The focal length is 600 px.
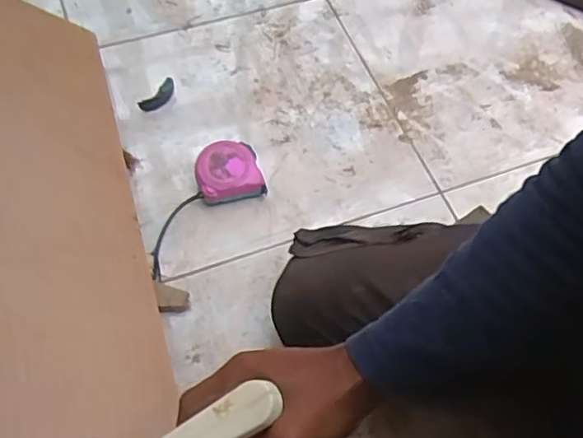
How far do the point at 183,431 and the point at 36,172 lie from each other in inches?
14.54

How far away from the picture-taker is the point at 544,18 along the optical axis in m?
0.951

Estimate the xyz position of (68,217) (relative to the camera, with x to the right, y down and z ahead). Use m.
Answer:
(-0.226, -0.001, 0.606)

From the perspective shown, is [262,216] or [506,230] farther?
[262,216]

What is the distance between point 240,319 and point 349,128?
31.1 cm

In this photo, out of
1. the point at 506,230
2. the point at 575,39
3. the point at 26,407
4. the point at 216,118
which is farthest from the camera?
the point at 575,39

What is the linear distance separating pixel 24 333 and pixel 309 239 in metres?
0.288

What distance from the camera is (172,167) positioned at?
78.0 cm

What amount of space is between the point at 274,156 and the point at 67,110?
0.859 ft

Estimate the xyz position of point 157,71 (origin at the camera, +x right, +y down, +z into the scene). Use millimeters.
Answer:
(-191, -211, 854)

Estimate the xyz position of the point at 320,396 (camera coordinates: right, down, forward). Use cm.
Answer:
(1.7, 10.6, 35.5)

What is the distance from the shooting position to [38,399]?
17.84 inches

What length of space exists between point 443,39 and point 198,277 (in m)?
0.531

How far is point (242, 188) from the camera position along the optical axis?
740 mm

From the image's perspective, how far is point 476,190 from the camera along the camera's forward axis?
783 millimetres

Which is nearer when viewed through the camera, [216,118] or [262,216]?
[262,216]

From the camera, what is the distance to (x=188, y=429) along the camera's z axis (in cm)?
35.9

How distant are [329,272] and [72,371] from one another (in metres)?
0.241

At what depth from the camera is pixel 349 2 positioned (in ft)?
3.110

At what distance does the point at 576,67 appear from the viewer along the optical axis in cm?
90.7

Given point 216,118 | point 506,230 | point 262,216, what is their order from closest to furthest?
point 506,230
point 262,216
point 216,118

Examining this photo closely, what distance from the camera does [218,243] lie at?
2.389 ft

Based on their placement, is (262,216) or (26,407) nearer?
(26,407)
